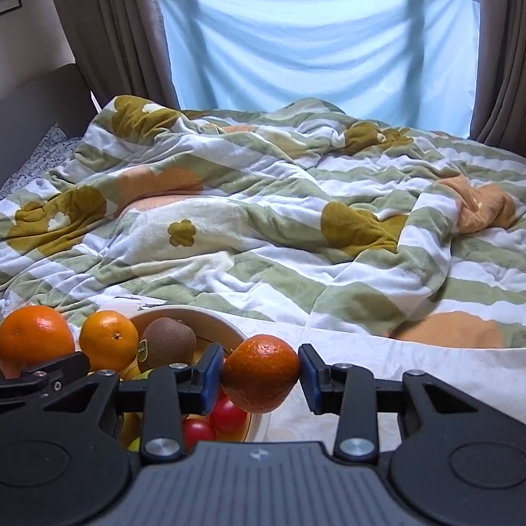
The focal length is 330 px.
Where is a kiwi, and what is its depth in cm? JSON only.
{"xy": [168, 341], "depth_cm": 28.2}
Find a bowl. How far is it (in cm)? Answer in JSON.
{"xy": [220, 322], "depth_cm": 30.2}
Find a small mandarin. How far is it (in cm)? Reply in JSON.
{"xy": [260, 371], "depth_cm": 12.0}
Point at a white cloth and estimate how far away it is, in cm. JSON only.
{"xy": [491, 376], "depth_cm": 25.7}
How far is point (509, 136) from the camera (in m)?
0.90
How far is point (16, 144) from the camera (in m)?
0.96
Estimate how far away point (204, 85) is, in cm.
133.7
